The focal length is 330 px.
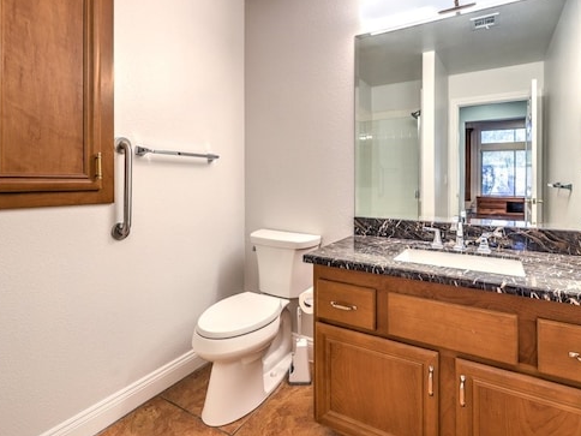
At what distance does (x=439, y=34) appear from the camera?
62.9 inches

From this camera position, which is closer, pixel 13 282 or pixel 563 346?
pixel 563 346

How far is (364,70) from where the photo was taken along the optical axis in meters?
1.82

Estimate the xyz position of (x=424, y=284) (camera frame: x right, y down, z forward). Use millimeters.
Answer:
(480, 233, 1142)

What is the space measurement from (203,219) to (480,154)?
5.29ft

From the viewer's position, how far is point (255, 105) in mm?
2250

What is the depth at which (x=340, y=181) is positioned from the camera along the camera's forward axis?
1.93 metres

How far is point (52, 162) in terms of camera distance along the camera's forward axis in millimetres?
1395

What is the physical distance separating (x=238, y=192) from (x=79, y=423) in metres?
1.45

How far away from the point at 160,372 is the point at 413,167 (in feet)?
5.95

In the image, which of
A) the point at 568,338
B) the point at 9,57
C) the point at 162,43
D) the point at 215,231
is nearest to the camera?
the point at 568,338

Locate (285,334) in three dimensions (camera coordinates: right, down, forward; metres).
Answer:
(-0.02, 0.73, 2.08)

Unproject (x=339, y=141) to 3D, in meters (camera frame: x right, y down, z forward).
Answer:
(0.30, -0.46, 1.91)

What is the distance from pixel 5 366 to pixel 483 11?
2.55 metres

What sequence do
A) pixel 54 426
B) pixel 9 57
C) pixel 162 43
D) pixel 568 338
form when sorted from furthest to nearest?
pixel 162 43 → pixel 54 426 → pixel 9 57 → pixel 568 338

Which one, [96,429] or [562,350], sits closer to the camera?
[562,350]

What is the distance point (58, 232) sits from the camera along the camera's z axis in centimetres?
145

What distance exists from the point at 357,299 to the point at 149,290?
1156 mm

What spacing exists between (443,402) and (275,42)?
7.07ft

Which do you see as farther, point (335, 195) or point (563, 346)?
point (335, 195)

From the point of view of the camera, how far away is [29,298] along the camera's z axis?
1.38 metres

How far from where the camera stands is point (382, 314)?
1.24 metres

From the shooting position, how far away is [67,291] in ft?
4.90
